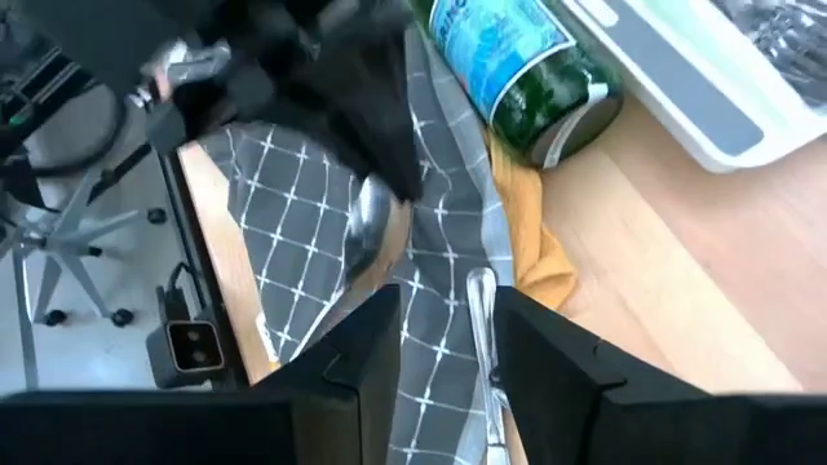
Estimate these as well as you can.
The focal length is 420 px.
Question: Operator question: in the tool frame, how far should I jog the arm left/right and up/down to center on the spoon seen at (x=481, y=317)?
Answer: Right: 3.4 centimeters, down: 9.6 centimeters.

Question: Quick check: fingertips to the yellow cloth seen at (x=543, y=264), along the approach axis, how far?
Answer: 15.1 centimeters.

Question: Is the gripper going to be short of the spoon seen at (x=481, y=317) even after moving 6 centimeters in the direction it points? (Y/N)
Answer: Y.

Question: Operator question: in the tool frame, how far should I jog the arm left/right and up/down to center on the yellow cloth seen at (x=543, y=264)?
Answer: Right: 7.3 centimeters, down: 5.9 centimeters.

